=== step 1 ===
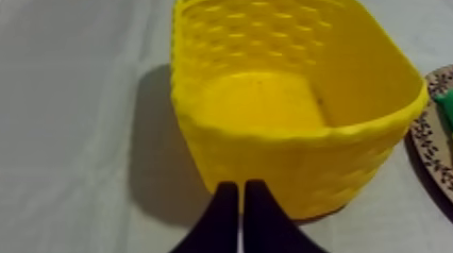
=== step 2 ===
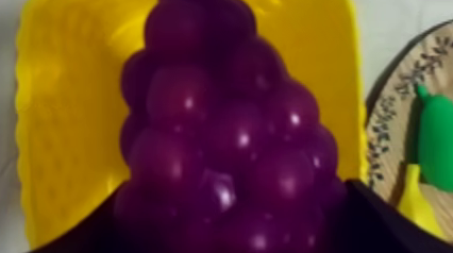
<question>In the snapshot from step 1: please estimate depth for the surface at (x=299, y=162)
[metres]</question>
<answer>Estimated at 0.260 meters.</answer>
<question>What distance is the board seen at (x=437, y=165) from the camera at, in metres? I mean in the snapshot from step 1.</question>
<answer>Approximately 0.363 meters.</answer>
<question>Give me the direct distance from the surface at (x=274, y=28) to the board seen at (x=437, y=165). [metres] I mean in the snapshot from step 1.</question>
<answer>I'd say 0.230 meters.</answer>
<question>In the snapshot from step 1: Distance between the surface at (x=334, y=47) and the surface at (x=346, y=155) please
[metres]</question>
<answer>The distance is about 0.202 meters.</answer>
